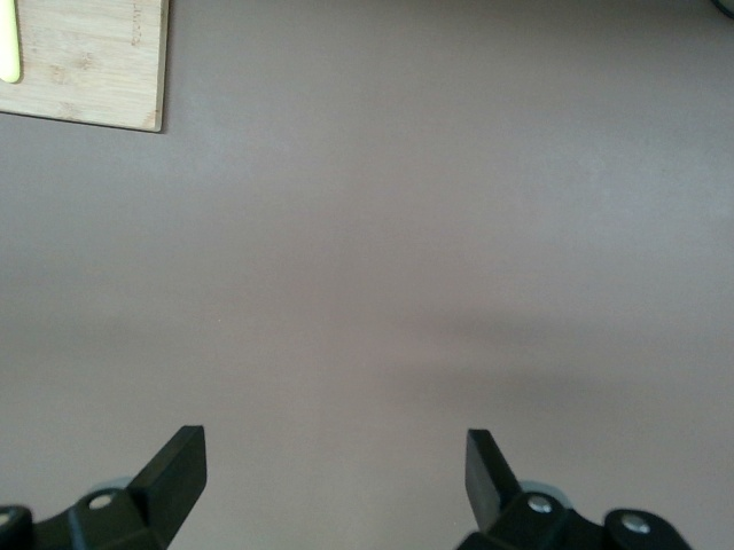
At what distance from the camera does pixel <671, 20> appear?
roughly 51.9 centimetres
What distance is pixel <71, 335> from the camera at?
roughly 56.2 centimetres
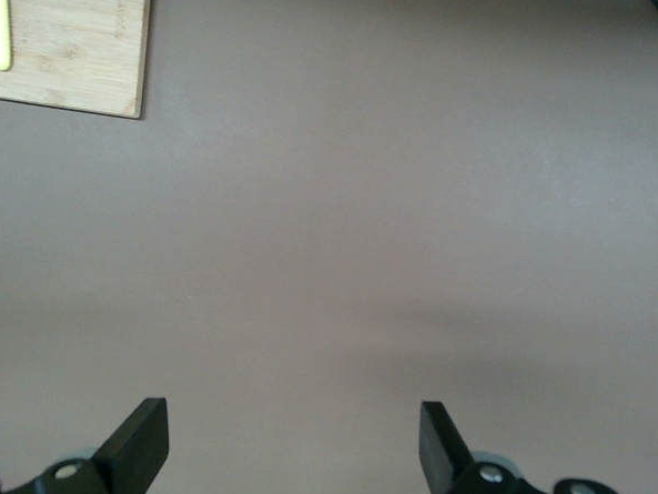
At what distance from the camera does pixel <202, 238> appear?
roughly 56.3 centimetres
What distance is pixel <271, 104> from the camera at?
roughly 54.5 centimetres
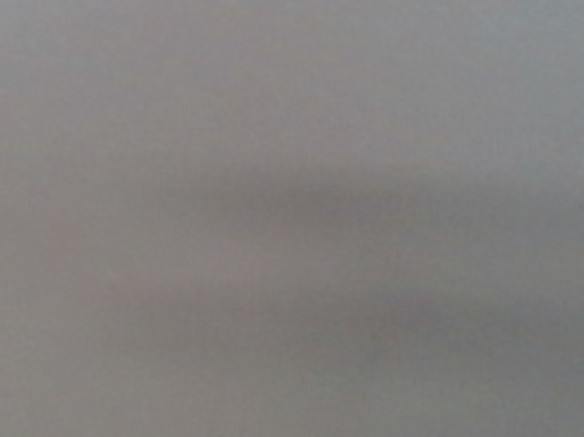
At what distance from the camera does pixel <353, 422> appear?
roughly 58.8 centimetres
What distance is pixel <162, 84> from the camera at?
roughly 50.9 centimetres
